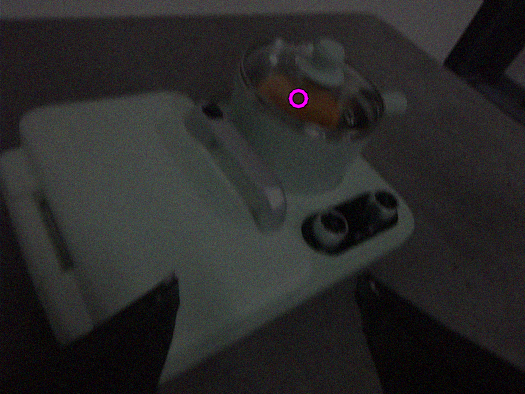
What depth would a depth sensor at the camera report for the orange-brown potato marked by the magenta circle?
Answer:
37.3 cm
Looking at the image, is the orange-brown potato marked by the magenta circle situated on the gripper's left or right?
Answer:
right
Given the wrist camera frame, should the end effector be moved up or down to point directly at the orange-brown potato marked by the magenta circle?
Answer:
up
